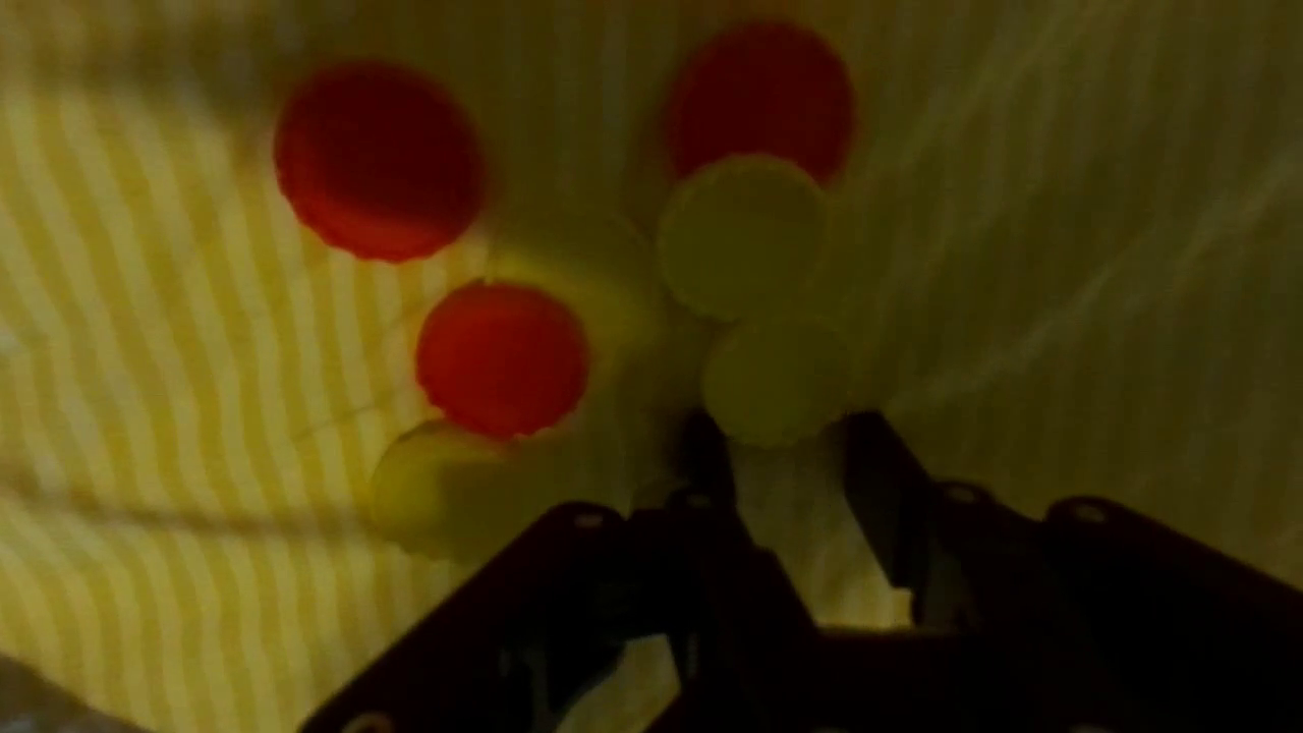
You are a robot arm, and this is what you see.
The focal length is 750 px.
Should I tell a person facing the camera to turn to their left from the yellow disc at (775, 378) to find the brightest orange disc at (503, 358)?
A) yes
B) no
B) no
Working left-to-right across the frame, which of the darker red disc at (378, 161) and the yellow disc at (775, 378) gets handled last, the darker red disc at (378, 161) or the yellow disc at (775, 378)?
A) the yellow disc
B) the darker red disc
A) the yellow disc
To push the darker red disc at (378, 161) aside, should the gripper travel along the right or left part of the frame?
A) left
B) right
A) left
